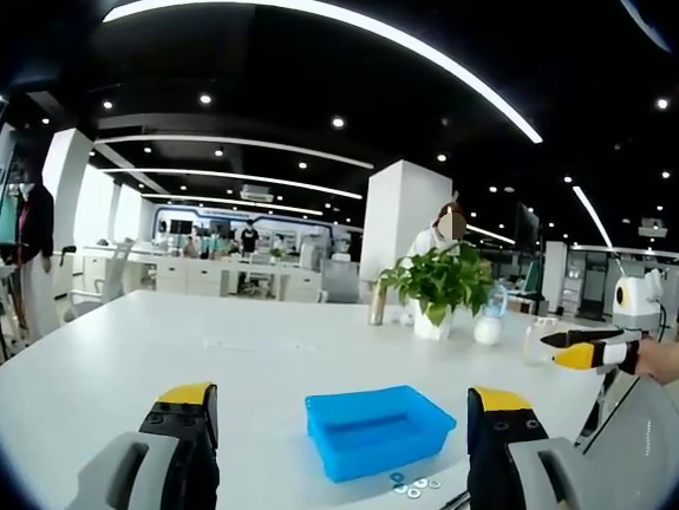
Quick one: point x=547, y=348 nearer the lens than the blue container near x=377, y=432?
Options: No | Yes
No
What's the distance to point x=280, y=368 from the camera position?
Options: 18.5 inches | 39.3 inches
18.5 inches
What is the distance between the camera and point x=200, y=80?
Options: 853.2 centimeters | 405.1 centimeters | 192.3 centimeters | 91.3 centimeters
192.3 centimeters
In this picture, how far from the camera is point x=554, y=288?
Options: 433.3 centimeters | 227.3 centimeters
433.3 centimeters
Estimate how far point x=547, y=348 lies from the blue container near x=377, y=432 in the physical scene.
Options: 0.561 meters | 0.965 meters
0.561 meters
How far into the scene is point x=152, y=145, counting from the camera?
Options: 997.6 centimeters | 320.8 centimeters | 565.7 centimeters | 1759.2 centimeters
320.8 centimeters
